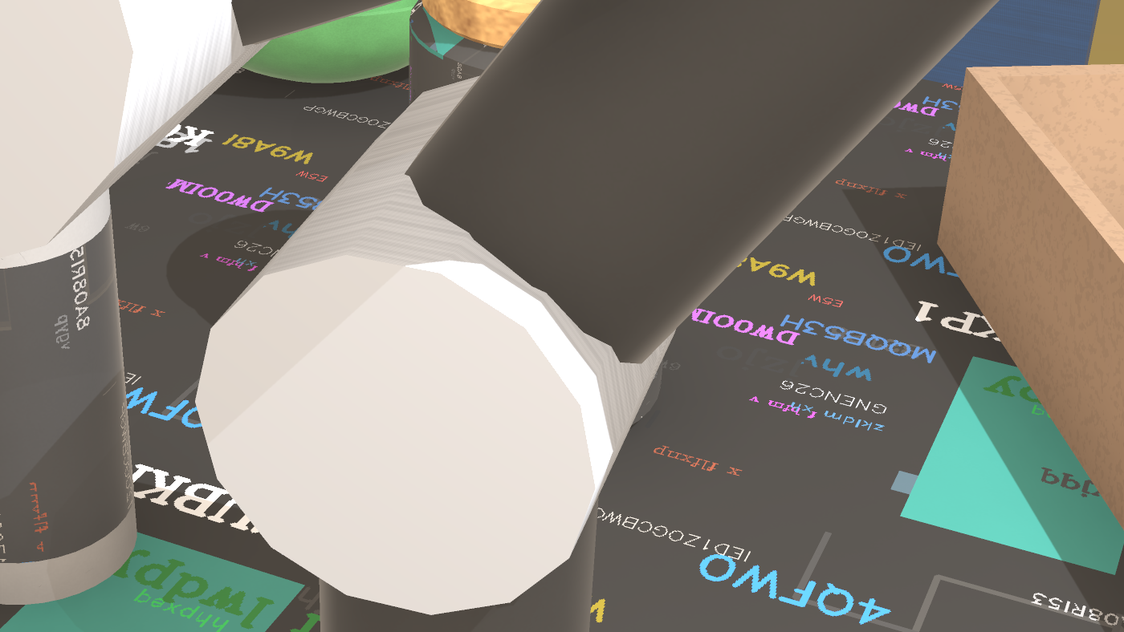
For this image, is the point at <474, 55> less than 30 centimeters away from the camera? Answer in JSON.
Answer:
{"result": false}
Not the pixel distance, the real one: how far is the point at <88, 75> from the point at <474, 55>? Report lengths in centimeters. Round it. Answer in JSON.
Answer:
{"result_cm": 32}
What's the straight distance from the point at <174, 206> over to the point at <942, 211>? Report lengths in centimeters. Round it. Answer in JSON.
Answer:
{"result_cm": 31}
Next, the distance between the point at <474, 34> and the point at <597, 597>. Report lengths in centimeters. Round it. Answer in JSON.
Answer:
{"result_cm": 17}
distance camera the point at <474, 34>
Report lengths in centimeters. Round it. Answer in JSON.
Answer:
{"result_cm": 56}
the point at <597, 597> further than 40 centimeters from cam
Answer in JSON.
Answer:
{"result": true}
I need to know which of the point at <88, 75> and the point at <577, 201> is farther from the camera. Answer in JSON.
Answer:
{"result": "point at <577, 201>"}
